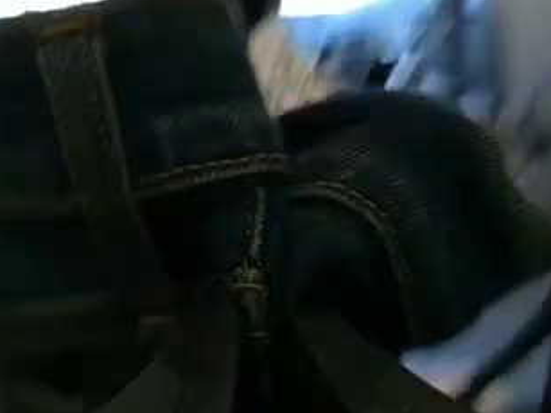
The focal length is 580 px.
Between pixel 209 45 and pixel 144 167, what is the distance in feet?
0.090

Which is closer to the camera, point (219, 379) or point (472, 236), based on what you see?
point (219, 379)

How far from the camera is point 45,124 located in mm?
112

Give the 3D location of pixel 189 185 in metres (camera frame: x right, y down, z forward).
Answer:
(-0.017, -0.004, 0.112)

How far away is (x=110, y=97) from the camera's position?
0.110m

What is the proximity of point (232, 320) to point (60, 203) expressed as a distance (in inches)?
1.96

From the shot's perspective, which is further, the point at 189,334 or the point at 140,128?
the point at 140,128

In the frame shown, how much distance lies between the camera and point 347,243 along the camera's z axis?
0.115m

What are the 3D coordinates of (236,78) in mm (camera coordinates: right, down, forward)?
(-8, -26, 116)

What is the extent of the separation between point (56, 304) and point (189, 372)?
0.058 metres

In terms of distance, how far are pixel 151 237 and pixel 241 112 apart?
3.0cm

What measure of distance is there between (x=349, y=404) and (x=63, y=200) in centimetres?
7.4

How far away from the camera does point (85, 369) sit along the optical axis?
11.5cm

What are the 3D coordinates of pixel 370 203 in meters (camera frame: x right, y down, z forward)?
(0.018, 0.000, 0.118)

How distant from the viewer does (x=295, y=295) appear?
104mm

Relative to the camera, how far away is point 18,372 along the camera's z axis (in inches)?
4.64

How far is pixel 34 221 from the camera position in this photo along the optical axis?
4.55 inches

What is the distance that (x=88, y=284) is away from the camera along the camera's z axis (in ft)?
0.380

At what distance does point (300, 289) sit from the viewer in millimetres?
105
